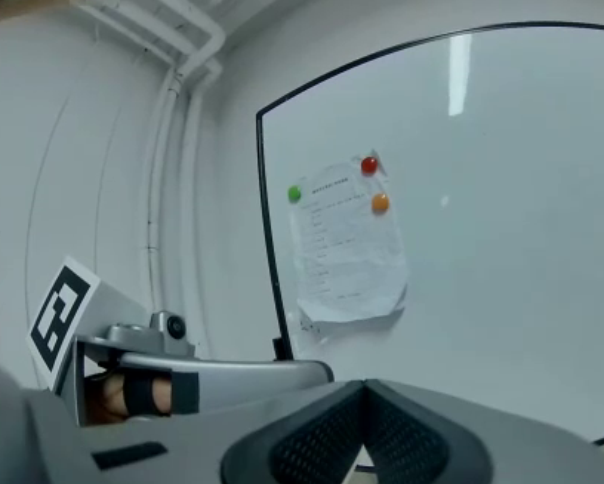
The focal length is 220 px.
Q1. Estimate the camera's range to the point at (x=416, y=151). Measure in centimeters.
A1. The camera is 35.2 cm from the point at (x=416, y=151).

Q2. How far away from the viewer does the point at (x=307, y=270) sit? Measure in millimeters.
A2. About 437 mm.

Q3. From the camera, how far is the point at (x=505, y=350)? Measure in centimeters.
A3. The depth is 22.6 cm.

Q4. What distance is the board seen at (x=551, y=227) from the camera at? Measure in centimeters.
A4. Depth: 21.2 cm.

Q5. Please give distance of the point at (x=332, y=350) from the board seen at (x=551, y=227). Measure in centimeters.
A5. Best guess: 44.2 cm.

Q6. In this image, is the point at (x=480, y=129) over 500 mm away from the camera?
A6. no

